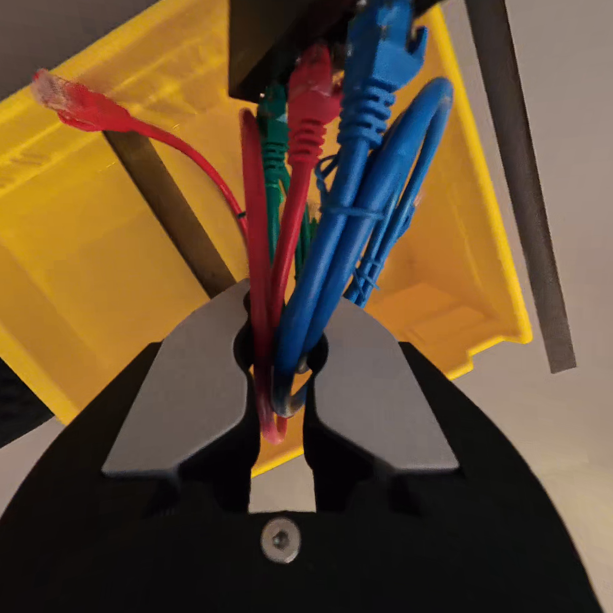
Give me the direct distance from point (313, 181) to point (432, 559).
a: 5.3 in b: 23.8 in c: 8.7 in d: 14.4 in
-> c
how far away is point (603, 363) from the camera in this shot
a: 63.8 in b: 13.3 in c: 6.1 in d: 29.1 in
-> b
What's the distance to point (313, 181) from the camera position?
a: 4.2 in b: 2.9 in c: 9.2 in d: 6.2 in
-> c
